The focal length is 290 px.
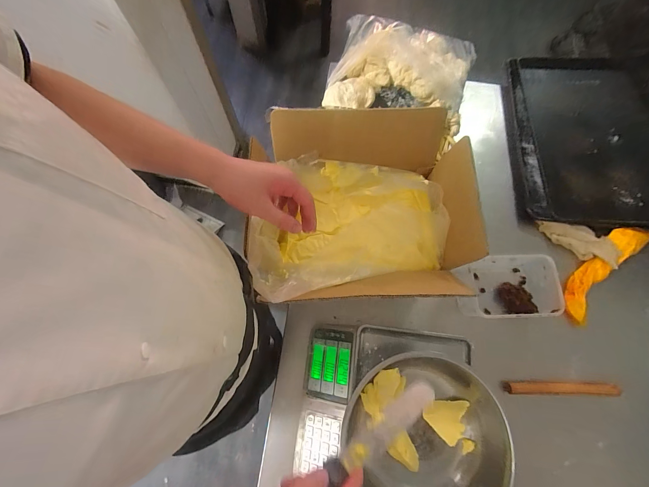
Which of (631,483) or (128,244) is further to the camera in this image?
(631,483)

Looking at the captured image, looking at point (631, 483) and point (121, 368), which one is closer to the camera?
point (121, 368)

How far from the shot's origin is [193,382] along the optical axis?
0.292 meters

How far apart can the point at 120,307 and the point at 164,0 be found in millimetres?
1157

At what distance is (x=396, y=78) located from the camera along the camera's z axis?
36.61 inches

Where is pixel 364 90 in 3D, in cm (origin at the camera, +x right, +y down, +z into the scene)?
(12.8, -49.0, 92.0)

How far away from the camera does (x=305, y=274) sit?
0.540 metres

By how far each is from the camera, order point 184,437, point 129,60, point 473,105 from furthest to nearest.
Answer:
point 473,105 > point 129,60 > point 184,437

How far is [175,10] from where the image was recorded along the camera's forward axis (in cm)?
97.5

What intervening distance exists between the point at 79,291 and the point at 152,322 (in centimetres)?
6.1

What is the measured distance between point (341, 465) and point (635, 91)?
53.28 inches

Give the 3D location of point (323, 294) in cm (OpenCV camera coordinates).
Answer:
(-0.2, 8.6, 49.0)

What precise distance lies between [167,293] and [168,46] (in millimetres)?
1125

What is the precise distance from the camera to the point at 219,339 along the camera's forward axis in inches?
12.53

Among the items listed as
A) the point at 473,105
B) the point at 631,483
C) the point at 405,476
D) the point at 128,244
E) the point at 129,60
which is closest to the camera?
the point at 128,244

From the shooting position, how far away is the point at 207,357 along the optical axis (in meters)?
0.300

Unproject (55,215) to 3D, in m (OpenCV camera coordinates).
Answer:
(-0.172, -0.018, 0.184)

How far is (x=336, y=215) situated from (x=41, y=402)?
0.558 m

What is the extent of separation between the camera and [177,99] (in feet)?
3.814

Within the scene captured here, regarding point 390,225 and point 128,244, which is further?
point 390,225

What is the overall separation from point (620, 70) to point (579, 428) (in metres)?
1.101

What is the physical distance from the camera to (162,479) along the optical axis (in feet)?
4.485

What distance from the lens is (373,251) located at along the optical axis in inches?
23.35
